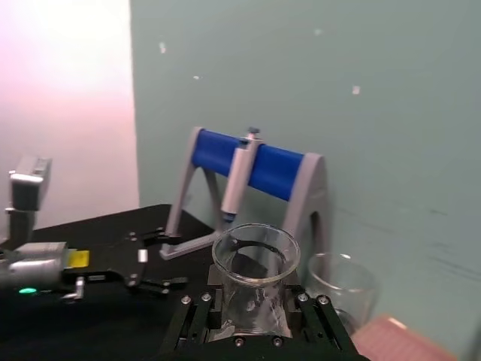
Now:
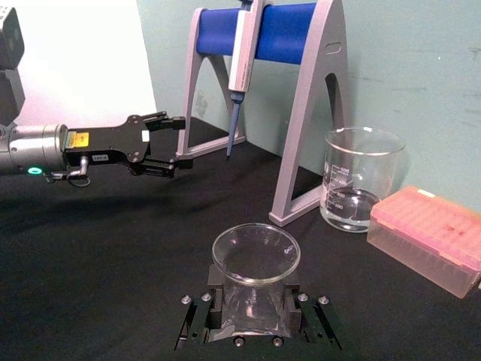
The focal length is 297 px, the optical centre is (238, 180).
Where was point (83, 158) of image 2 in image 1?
[80, 279]
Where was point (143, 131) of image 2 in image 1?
[141, 250]
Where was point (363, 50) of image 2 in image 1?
[340, 187]
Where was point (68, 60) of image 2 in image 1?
[60, 141]
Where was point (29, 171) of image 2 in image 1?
[21, 291]
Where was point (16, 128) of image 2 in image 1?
[18, 249]
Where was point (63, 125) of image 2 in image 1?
[65, 246]
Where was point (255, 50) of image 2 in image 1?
[248, 180]
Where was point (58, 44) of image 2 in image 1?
[53, 127]
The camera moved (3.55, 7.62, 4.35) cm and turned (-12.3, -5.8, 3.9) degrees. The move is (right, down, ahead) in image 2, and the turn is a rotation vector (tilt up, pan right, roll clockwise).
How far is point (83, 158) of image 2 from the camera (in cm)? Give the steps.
In image 1: (80, 279)
Lens distortion: small
Without the rotation = (80, 279) rotated by (12.3, 5.8, -3.9) degrees = (127, 218)
Shift in y = 218 - 158 = 60 px
Pixels from centre = 218 - 180 = 38 px
Depth = (focal length · move down - pixels from centre · move ahead) / shift = (297 · 7.62 - 38 · 4.35) / 60 = (2263.14 - 165.3) / 60 = 2097.84 / 60 = 35.0 cm
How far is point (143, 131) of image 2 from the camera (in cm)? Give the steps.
In image 1: (141, 250)
Lens distortion: small
Without the rotation = (141, 250) rotated by (12.3, 5.8, -3.9) degrees = (178, 189)
Shift in y = 189 - 131 = 58 px
Pixels from centre = 189 - 180 = 9 px
Depth = (focal length · move down - pixels from centre · move ahead) / shift = (297 · 7.62 - 9 · 4.35) / 58 = (2263.14 - 39.15) / 58 = 2223.99 / 58 = 38.3 cm
